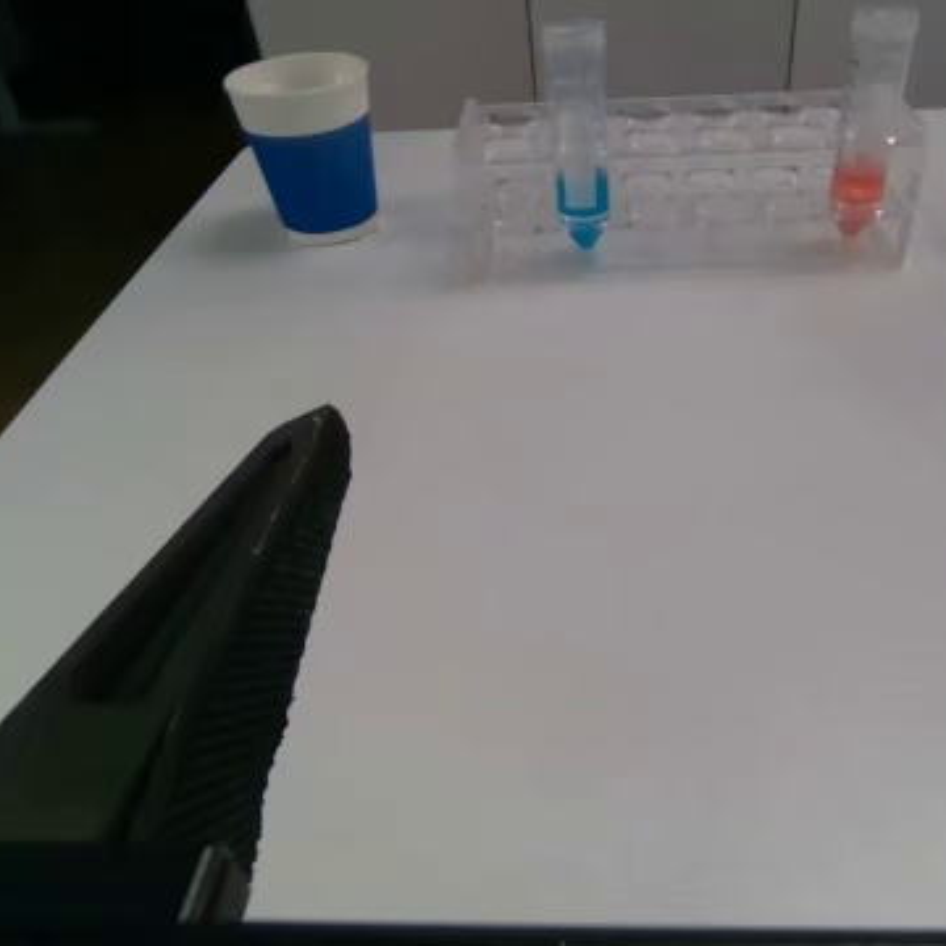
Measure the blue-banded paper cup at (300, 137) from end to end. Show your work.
Real span ≈ 10.5 cm
Edge pixels: (294, 57), (308, 243)
Apparent span = √((308 − 294)² + (243 − 57)²) = 187 px
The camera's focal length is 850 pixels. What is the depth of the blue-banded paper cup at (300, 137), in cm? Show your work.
Depth = focal length × real span / apparent span = 850 × 10.5 / 187 = 47.7 cm
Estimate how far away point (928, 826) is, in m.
0.229
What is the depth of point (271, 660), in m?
0.091
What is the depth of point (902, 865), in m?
0.221
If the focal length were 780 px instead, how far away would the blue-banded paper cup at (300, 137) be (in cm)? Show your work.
Depth = focal length × real span / apparent span = 780 × 10.5 / 187 = 43.8 cm
